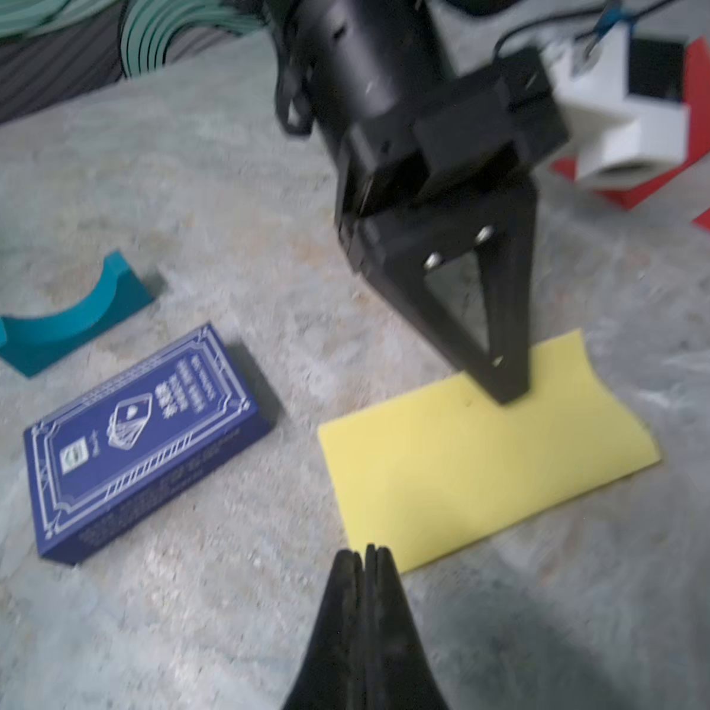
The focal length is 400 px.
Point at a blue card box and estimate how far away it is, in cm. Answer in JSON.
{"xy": [141, 442], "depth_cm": 16.3}
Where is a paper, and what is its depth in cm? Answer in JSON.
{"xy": [485, 455], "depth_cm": 15.7}
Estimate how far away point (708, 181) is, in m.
0.236
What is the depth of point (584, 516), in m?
0.142
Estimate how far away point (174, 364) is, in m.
0.183
